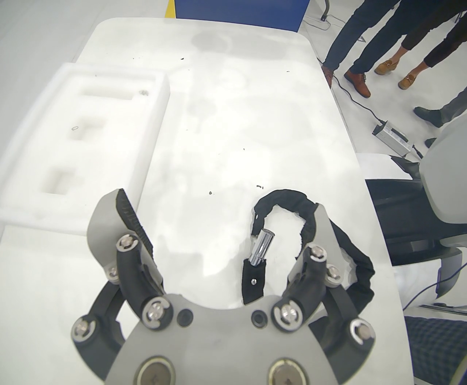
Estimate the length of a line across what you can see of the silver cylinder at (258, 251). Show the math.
True span ≈ 5.0 cm
Endpoints: (253, 265), (268, 230)
Span in pixels = √((268 - 253)² + (265 - 230)²) = 38 px
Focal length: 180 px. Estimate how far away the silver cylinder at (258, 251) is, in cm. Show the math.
Depth = focal length · true span / span in pixels = 180 · 5.0 / 38 = 23.7 cm
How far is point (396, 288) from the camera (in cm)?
25.1
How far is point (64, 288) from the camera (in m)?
0.210
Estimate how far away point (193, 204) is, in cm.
27.1
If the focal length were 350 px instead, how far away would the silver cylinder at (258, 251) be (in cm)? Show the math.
Depth = focal length · true span / span in pixels = 350 · 5.0 / 38 = 46.1 cm
